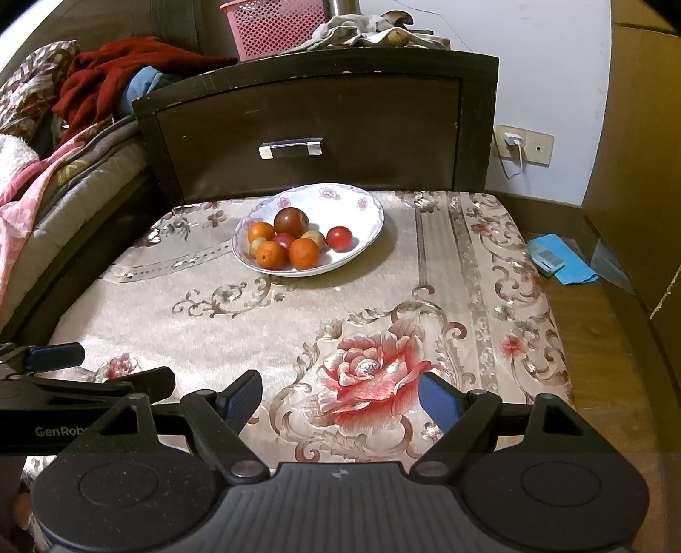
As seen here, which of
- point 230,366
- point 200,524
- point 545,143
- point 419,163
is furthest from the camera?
point 545,143

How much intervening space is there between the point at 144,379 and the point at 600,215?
98.3 cm

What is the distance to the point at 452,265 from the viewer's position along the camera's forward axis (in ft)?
1.07

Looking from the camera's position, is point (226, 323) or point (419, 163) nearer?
point (226, 323)

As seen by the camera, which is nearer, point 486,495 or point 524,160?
point 486,495

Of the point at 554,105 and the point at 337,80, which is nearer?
the point at 337,80

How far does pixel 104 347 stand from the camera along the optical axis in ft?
0.97

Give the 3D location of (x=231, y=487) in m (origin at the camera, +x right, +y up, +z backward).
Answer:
(-0.022, -0.037, -0.051)

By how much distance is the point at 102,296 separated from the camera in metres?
0.35

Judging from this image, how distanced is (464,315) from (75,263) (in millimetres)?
511

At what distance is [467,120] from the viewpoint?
0.33m

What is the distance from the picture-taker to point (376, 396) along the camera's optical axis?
0.781 ft

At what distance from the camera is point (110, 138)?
36.3cm

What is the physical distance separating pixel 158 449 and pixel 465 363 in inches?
9.32

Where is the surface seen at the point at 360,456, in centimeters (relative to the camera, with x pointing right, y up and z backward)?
(1.2, -11.2, -20.6)

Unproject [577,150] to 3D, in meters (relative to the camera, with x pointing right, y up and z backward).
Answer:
(0.650, 0.414, -0.618)

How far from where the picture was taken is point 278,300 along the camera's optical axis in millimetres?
325

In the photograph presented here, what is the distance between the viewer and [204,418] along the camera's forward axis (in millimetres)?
73

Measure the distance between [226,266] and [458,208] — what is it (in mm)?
316

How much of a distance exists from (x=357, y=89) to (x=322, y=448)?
1.292 feet

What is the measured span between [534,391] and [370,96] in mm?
372

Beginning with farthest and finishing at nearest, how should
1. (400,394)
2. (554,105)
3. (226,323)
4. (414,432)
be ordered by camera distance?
1. (554,105)
2. (226,323)
3. (400,394)
4. (414,432)

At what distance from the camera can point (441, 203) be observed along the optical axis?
404 mm
